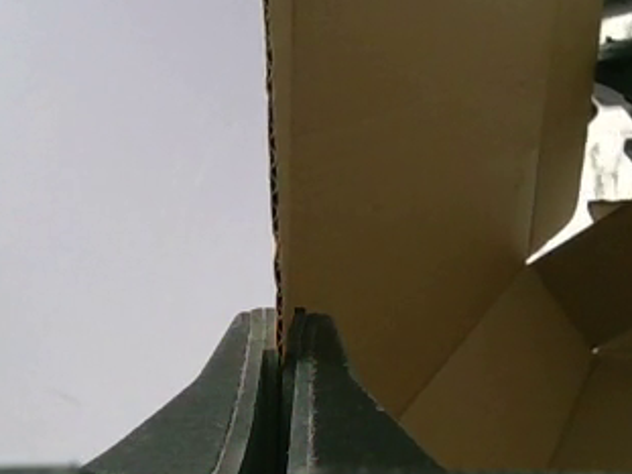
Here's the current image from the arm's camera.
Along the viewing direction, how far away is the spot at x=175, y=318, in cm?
71.7
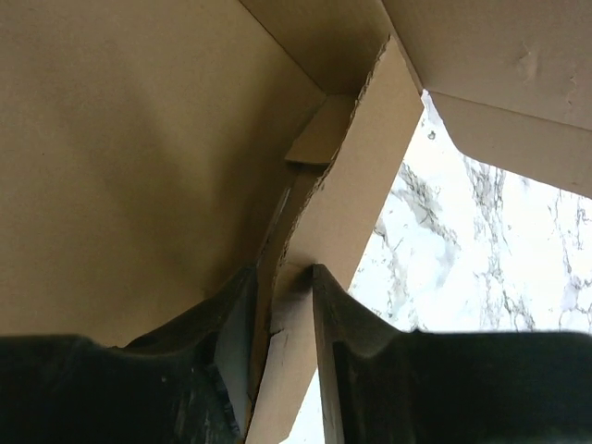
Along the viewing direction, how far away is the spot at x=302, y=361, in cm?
15.4
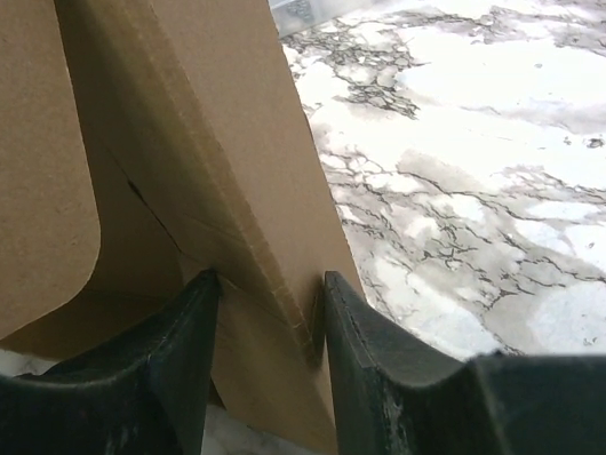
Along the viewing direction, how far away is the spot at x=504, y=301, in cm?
20.6
